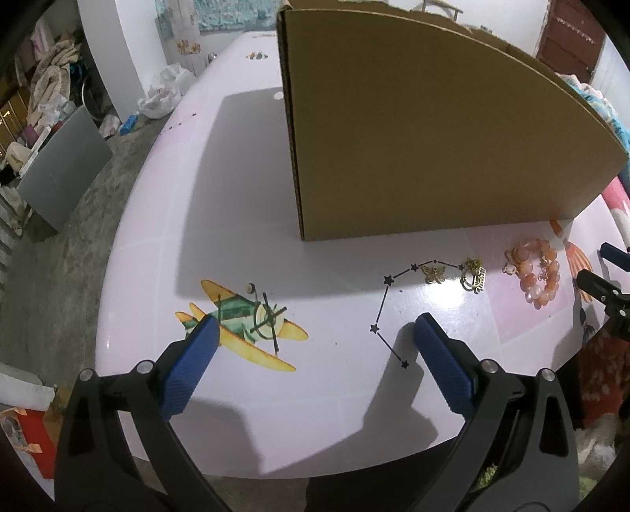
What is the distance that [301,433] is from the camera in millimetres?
89

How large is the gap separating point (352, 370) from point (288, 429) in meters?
0.04

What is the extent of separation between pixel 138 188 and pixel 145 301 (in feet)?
0.35

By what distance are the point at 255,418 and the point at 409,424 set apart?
7.5 centimetres

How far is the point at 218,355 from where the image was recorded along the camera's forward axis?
0.346 ft

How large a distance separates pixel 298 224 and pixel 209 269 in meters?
0.06

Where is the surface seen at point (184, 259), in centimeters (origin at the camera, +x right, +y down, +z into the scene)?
(-7.9, 0.5, 12.9)

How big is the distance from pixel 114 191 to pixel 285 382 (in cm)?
121.4

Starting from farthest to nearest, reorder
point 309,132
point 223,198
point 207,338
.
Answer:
1. point 223,198
2. point 207,338
3. point 309,132

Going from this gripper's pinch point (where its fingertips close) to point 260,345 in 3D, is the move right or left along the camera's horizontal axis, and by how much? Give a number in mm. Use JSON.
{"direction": "left", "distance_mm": 27}

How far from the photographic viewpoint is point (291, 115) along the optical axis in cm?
6.5

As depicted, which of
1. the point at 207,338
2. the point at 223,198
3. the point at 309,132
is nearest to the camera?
the point at 309,132

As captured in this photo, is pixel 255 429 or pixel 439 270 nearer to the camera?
pixel 255 429

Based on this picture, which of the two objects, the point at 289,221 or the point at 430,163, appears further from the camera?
the point at 289,221

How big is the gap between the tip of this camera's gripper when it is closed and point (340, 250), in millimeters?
37

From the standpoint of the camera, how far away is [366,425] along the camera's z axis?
91mm

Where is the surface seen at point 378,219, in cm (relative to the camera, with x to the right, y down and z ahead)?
(3.2, -1.6, 12.1)

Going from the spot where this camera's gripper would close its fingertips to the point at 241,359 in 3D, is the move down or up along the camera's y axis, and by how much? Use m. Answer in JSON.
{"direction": "down", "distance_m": 0.018}

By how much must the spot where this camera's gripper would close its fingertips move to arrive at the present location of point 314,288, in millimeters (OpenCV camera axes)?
(-1, -15, -7)

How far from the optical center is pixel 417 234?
138 millimetres

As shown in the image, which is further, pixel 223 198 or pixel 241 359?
pixel 223 198

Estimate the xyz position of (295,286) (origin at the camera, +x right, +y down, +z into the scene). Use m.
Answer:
(-0.011, 0.018, 0.123)

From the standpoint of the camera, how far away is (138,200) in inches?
6.00

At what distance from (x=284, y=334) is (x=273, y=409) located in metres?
0.04

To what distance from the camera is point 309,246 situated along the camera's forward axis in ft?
0.44

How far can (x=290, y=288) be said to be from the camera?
0.403 feet

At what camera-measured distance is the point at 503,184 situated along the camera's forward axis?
0.317 feet
